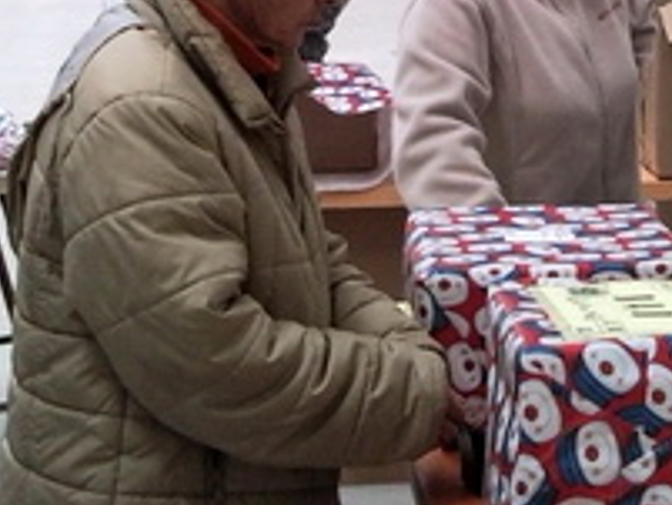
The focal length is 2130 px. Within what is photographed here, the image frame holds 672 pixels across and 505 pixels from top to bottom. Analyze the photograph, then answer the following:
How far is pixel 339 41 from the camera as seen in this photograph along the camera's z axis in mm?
10785

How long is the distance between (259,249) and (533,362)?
0.96ft

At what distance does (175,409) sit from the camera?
178 centimetres

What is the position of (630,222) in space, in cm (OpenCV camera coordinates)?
(32, -3, 231)

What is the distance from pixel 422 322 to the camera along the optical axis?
212cm

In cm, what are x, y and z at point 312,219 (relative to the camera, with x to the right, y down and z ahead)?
(-2, -3, 195)

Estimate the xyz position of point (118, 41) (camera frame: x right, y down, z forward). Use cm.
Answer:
(-18, -18, 182)

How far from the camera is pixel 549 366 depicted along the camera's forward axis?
1667 millimetres

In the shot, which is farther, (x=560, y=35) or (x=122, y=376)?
(x=560, y=35)

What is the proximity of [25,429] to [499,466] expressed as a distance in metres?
0.42

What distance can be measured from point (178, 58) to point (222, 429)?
31cm

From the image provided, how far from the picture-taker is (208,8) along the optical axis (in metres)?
1.86

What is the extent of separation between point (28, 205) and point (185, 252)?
19cm

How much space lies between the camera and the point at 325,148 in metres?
4.79

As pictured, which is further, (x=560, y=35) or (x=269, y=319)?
(x=560, y=35)

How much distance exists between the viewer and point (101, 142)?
5.75 feet

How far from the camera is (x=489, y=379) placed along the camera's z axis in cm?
194

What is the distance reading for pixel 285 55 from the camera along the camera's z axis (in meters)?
1.92

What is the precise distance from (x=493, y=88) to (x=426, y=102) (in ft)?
0.52

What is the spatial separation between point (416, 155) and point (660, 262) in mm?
663
